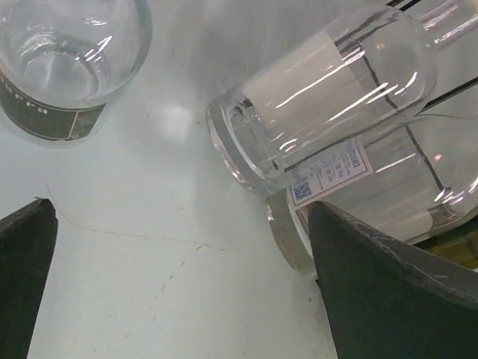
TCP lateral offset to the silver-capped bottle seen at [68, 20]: 56 millimeters left
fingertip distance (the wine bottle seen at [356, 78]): 214 millimeters
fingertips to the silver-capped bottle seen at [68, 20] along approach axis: 112 millimeters
